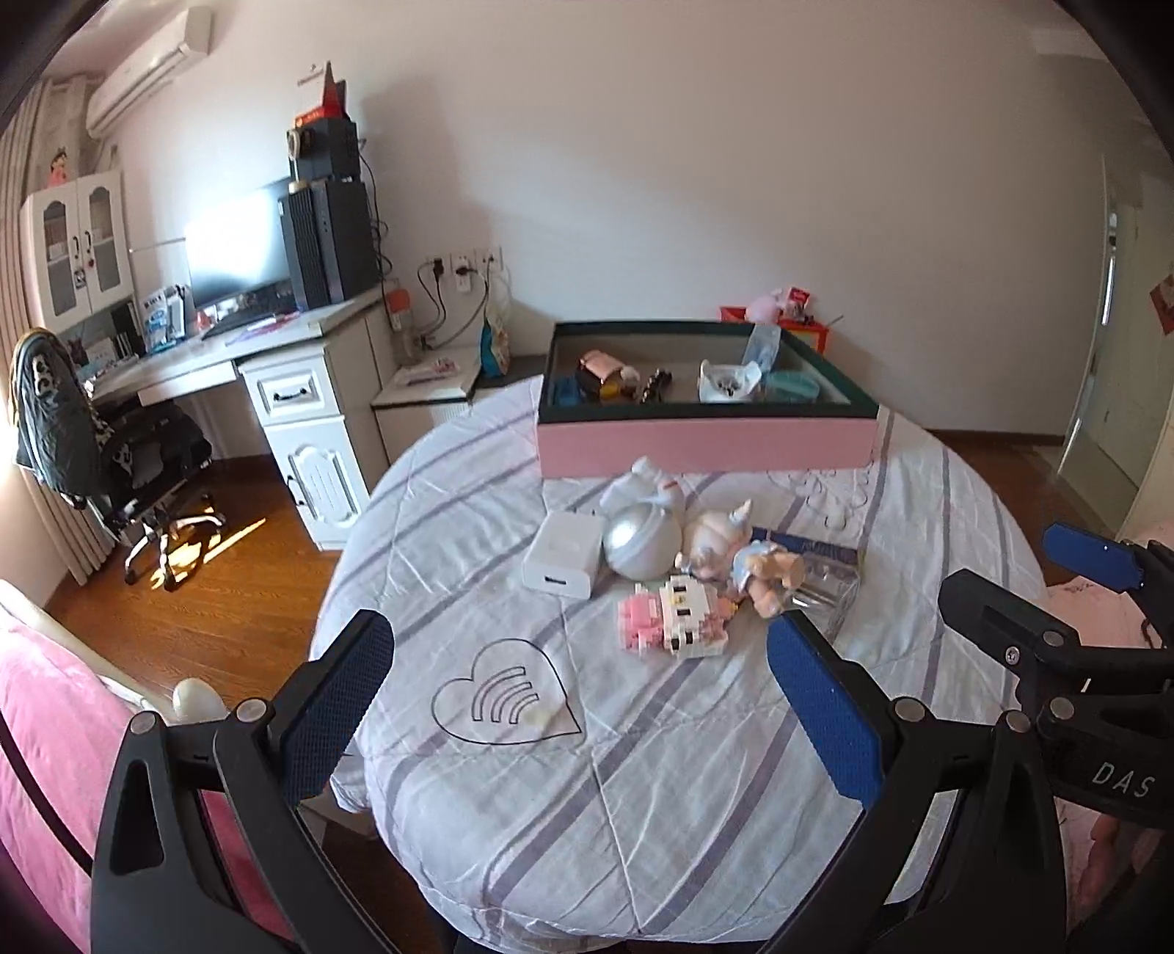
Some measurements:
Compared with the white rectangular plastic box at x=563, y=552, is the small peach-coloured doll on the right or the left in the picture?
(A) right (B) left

(A)

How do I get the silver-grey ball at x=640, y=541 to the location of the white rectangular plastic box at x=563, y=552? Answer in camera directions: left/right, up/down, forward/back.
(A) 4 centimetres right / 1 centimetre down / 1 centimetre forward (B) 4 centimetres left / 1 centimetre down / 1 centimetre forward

(B)

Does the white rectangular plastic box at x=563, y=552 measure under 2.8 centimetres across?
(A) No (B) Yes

(A)

